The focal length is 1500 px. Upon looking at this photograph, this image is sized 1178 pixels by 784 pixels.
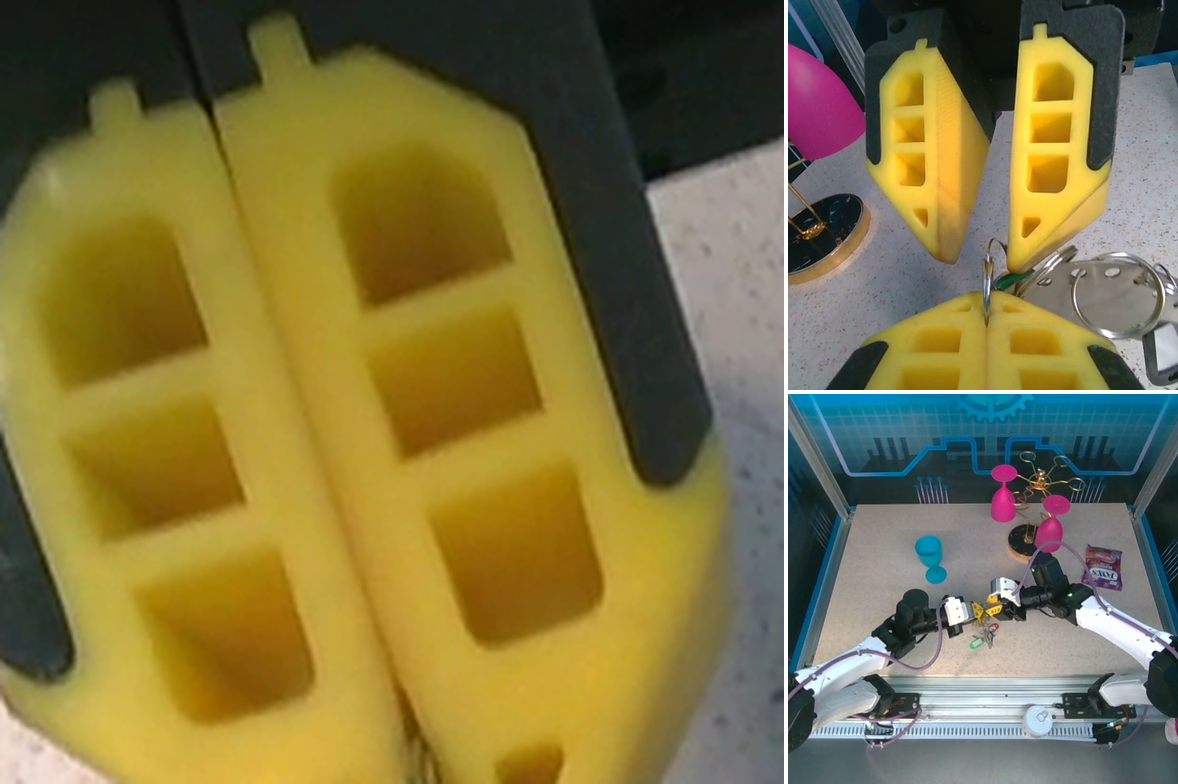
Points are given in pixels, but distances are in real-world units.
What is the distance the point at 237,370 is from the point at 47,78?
2.8 centimetres

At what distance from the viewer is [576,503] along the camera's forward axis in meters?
0.099

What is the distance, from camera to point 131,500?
0.105 metres

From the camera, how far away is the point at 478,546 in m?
0.100

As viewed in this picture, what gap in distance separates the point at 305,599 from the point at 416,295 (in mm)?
21

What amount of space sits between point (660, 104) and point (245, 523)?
7.0cm

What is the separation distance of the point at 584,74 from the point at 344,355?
0.080 feet

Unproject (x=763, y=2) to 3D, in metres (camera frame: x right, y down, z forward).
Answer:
(0.035, -0.036, 0.139)

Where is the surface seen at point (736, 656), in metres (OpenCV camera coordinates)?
(0.081, 0.062, 0.341)

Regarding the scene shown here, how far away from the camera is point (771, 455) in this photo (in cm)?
38.3

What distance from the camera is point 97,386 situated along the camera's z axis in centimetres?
10.2

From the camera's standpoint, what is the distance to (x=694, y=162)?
15.4 centimetres

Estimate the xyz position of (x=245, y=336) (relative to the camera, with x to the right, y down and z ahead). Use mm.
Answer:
(-9, -3, 100)

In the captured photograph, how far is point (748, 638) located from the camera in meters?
0.344

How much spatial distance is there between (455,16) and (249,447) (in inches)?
1.24

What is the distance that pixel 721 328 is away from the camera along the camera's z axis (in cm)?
41.5

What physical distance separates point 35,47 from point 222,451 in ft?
0.111

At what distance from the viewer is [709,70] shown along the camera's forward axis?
144 mm
